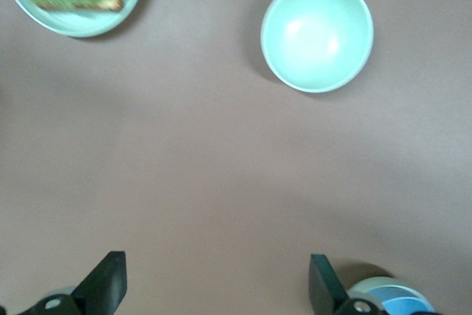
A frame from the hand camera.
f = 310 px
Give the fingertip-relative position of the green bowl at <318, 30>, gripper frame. right by 0.120 meters, up by 0.206 meters, forward by 0.280 meters
